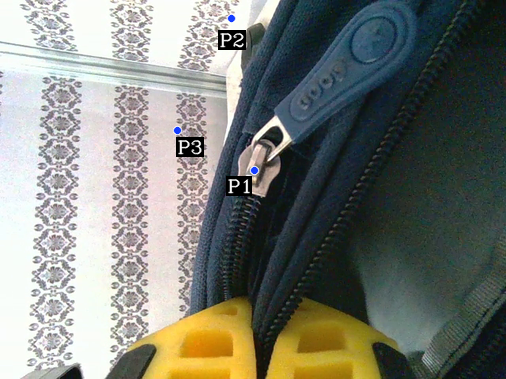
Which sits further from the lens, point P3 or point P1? Depth comparison of point P1 and point P3: the farther is point P3.
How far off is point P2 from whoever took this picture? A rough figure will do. From the viewpoint of this photo, point P2 is 55 centimeters away.
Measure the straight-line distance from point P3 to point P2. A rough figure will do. The Euclidean distance from point P3 to point P2 measures 27 centimeters.
